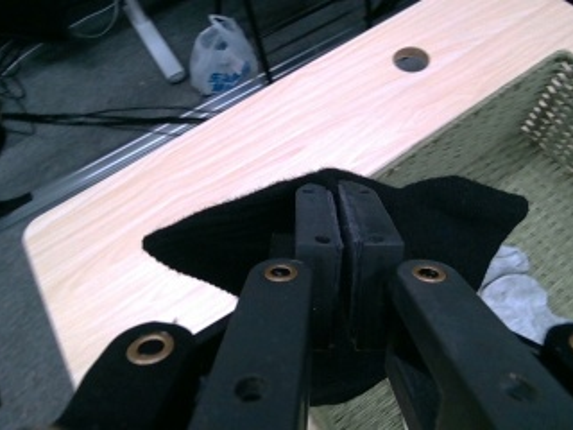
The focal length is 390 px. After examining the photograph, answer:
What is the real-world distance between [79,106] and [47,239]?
1.233 m

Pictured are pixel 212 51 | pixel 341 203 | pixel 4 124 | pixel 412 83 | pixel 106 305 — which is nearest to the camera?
pixel 341 203

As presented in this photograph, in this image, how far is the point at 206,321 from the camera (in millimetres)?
410

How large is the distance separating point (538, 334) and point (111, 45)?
1826mm

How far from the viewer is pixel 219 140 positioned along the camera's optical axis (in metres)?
0.515

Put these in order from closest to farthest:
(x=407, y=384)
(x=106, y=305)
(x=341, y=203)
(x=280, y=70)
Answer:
(x=407, y=384)
(x=341, y=203)
(x=106, y=305)
(x=280, y=70)

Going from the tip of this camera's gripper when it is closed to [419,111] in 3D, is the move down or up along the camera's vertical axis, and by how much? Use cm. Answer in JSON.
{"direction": "up", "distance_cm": 13.6}

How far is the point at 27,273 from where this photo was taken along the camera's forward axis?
4.016ft

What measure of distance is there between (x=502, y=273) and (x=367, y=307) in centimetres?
32.1

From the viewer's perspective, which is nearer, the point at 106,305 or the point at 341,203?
the point at 341,203

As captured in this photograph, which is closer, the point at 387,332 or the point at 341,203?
the point at 387,332

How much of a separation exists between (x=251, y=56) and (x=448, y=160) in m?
1.145

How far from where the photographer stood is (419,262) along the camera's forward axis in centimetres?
7.9

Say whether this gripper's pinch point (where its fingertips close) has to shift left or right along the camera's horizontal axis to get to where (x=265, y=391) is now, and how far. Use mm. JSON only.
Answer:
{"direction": "left", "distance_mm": 18}

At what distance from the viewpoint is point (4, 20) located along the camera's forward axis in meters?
1.486

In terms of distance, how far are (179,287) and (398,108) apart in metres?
0.350

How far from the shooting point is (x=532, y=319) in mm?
339

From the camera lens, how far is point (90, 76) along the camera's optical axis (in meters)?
1.591

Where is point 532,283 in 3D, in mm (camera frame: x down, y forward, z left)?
(65, 350, -231)

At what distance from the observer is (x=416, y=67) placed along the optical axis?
53.2cm

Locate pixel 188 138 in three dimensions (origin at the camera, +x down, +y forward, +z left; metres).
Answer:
(-0.101, 0.525, 0.129)

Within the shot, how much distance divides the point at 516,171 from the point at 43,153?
60.16 inches

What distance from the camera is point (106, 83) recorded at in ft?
5.116

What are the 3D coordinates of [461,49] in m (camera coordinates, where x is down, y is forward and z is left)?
(-0.235, 0.537, -0.248)

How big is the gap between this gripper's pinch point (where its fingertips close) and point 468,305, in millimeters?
50

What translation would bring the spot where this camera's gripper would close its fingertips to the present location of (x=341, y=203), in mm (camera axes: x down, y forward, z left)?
(-5, 2, 0)

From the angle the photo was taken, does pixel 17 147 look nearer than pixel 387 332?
No
